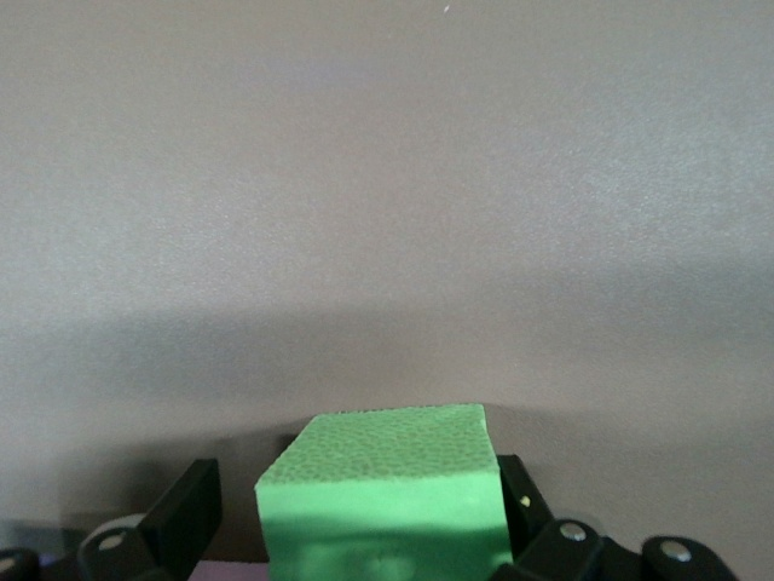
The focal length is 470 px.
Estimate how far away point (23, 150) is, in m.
0.181
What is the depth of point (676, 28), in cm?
15.3
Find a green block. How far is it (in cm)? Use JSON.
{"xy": [385, 495], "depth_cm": 10.7}
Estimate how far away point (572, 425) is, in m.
0.162
